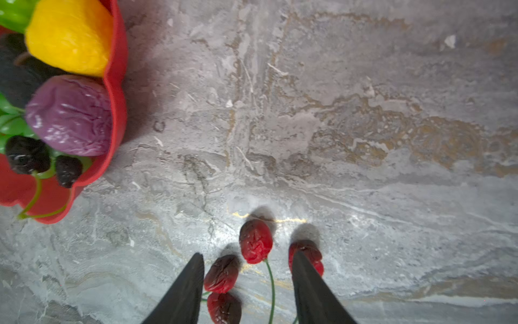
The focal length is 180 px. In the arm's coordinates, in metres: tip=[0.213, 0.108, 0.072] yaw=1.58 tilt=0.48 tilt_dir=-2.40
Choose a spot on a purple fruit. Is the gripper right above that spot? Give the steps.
Purple fruit: pixel (70, 115)
Going straight down, the gripper lands at: (268, 214)
Offset right in the image: about -0.127 m
Offset up in the image: about 0.075 m
Image right, in the arm's axes = (cos(yaw), sin(yaw)) = (cos(1.58), sin(1.58)) = (-0.009, 1.000)
Image up, in the arm's axes = (-sin(yaw), cos(yaw)) = (-1.000, -0.009)
Move = offset right * image right + offset up * image up = -0.127 * (-0.009, 1.000) + 0.075 * (-1.000, -0.009) = (-0.074, -0.128) m
Target = tip + move = (0.213, 0.108) + (-0.074, -0.128) = (0.139, -0.020) m
Distance to move = sqrt((-0.074)^2 + (-0.128)^2) = 0.148 m
Lined up (within 0.02 m)? 0.148 >= 0.02, so no
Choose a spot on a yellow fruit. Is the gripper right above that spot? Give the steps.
Yellow fruit: pixel (67, 36)
Going straight down, the gripper lands at: (268, 214)
Offset right in the image: about -0.120 m
Offset up in the image: about 0.121 m
Image right, in the arm's axes = (cos(yaw), sin(yaw)) = (cos(1.58), sin(1.58)) = (-0.009, 1.000)
Image up, in the arm's axes = (-sin(yaw), cos(yaw)) = (-1.000, -0.009)
Move = offset right * image right + offset up * image up = -0.120 * (-0.009, 1.000) + 0.121 * (-1.000, -0.009) = (-0.120, -0.121) m
Target = tip + move = (0.213, 0.108) + (-0.120, -0.121) = (0.093, -0.013) m
Distance to move = sqrt((-0.120)^2 + (-0.121)^2) = 0.170 m
Lined up (within 0.02 m)? 0.170 >= 0.02, so no
